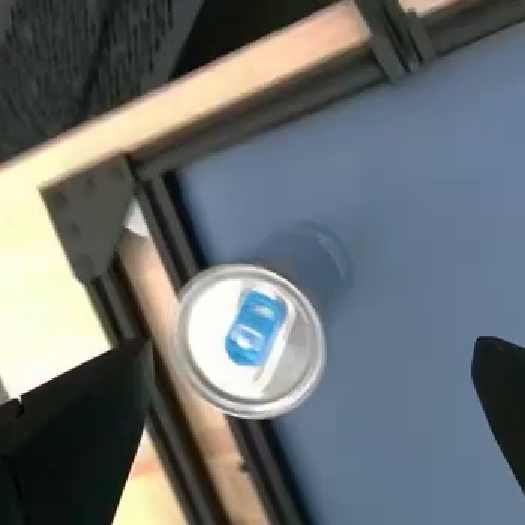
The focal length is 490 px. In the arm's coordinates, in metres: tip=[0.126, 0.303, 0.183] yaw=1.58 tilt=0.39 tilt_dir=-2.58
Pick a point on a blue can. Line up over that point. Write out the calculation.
Blue can: at (251, 336)
Spot straight below the gripper: (352, 300)
Offset right in the picture ≈ -0.027 m
Offset up in the picture ≈ -0.003 m
Picture right, in the arm's axes = (cos(yaw), sin(yaw)) = (cos(1.58), sin(1.58)) = (-0.009, 1.000)
Picture up, in the arm's axes = (-sin(yaw), cos(yaw)) = (-1.000, -0.009)
Move = offset right × picture right + offset up × picture up = -0.027 × (-0.009, 1.000) + (-0.003) × (-1.000, -0.009) = (0.003, -0.027) m
Goal = tip + move = (0.126, 0.303) + (0.003, -0.027) = (0.129, 0.276) m
Length of the move = √(0.003² + (-0.027)²) = 0.027 m
Lined up before the move (within 0.02 m)? 0.027 ≥ 0.02, so no
